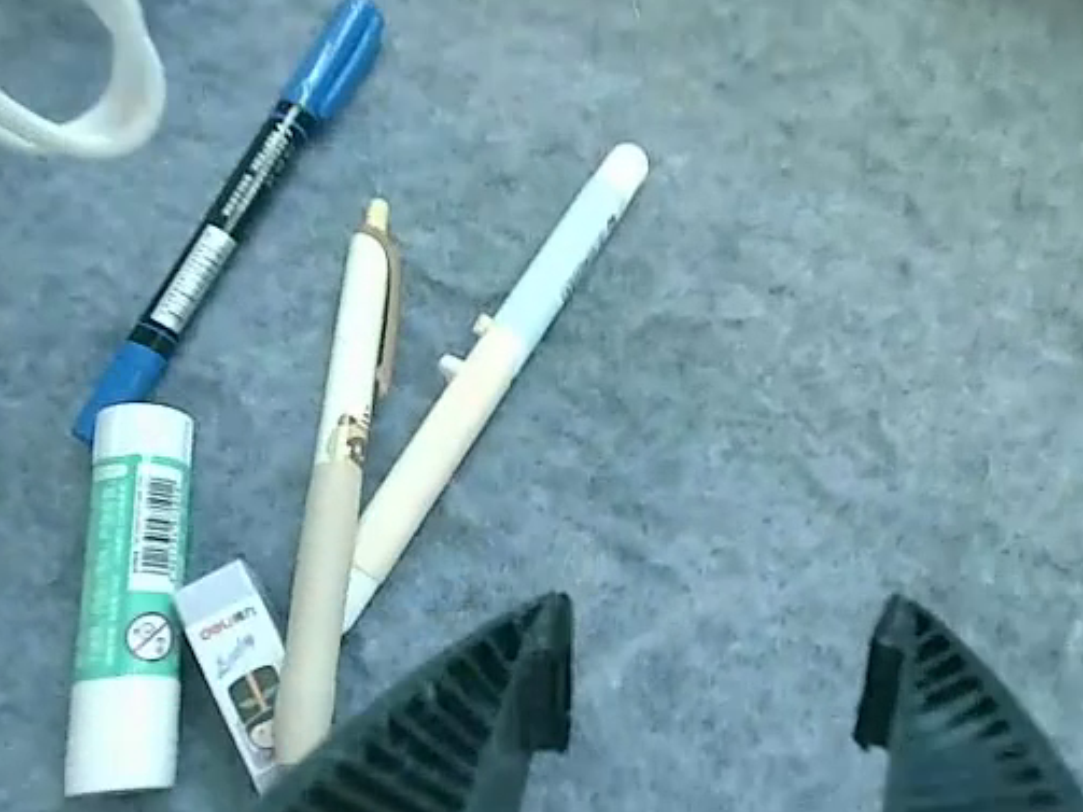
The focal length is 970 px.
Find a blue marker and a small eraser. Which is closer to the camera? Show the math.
Blue marker: at (242, 203), depth ≈ 24.1 cm
Small eraser: at (229, 645), depth ≈ 19.9 cm
Compare the depths: 19.9 < 24.1
Closer: small eraser
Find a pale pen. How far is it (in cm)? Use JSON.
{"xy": [507, 332], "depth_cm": 23.0}
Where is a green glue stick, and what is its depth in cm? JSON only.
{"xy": [123, 589], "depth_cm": 19.8}
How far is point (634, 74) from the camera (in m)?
0.27
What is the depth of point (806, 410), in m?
0.23
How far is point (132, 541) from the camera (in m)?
0.20
